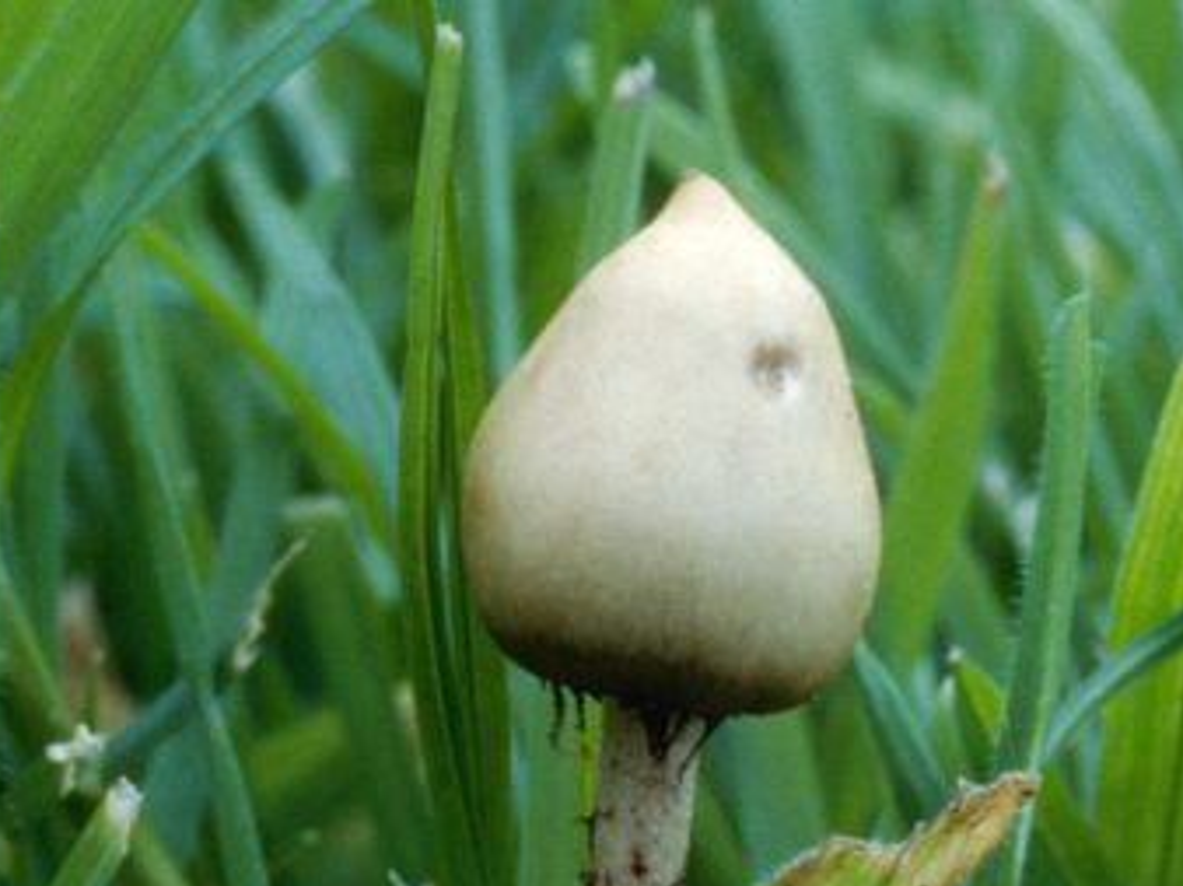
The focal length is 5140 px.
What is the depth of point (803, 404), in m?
0.14
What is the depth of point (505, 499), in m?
0.14
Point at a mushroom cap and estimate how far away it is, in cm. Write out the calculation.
Location: (680, 478)
Endpoints: (659, 709), (701, 176)
Size in pixels = √((701 − 659)² + (709 − 176)²) = 535 px
Actual size ≈ 1.4 cm
Depth = focal length × actual size / size in pixels = 5140 × 1.4 / 535 = 13.5 cm
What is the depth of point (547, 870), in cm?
17.0
